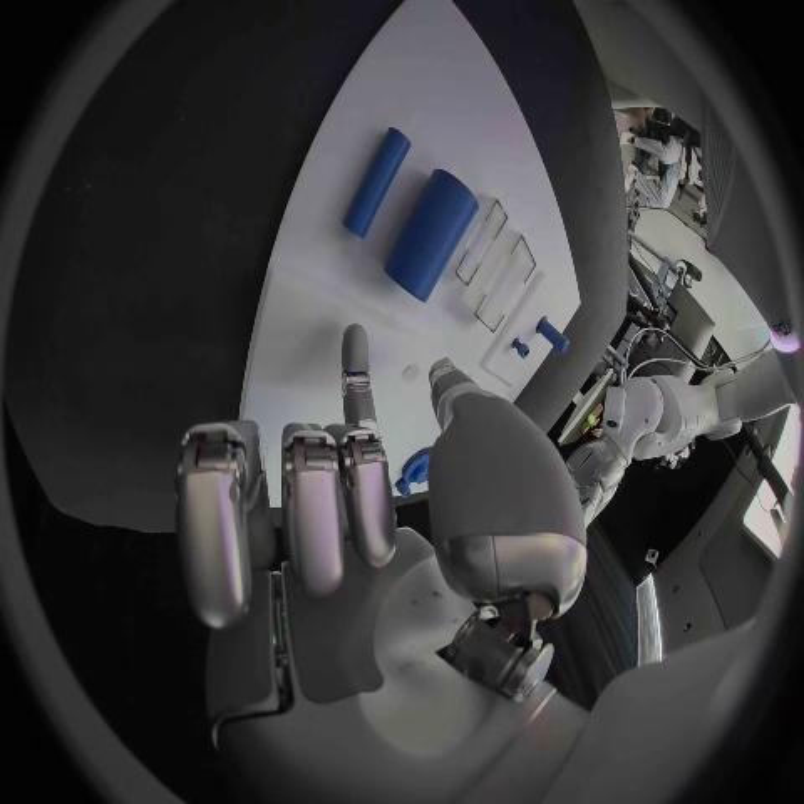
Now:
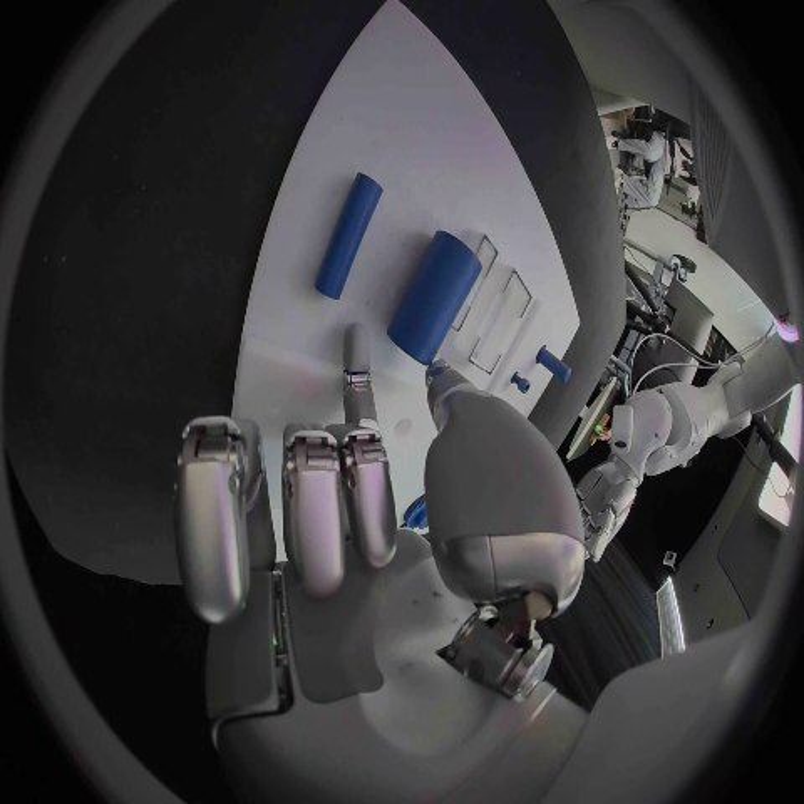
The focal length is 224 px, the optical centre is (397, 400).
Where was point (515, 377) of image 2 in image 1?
[515, 342]
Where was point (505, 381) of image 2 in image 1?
[506, 343]
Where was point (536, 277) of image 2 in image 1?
[542, 249]
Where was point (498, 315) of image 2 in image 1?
[504, 276]
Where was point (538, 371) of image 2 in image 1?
[538, 340]
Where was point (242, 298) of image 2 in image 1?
[271, 230]
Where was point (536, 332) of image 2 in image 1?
[539, 301]
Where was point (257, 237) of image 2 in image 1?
[291, 174]
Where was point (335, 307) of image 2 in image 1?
[358, 246]
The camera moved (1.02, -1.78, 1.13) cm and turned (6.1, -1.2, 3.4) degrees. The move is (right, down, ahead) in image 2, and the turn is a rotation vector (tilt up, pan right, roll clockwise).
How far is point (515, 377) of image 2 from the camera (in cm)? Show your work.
Same point in image 1: (515, 342)
Lens distortion: too large to triangulate
Depth by eye ≈ 23.1 cm
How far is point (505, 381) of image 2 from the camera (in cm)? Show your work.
Same point in image 1: (506, 343)
Lens distortion: too large to triangulate
Depth by eye ≈ 23.0 cm
